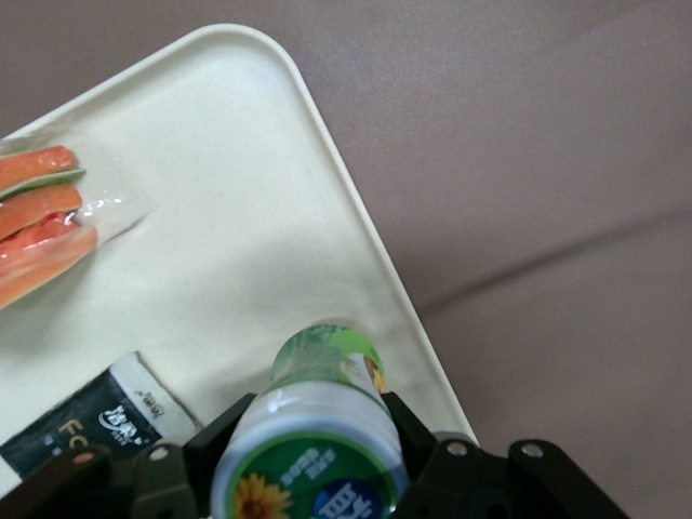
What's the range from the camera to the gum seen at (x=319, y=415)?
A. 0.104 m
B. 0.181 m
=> A.
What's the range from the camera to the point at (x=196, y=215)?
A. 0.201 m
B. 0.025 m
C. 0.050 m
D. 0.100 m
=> A.
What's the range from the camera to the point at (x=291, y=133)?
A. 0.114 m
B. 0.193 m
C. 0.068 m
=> B.
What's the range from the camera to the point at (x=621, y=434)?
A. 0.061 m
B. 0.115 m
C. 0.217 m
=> C.
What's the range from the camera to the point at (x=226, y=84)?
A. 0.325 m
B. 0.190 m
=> B.
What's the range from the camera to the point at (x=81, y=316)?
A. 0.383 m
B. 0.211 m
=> B.
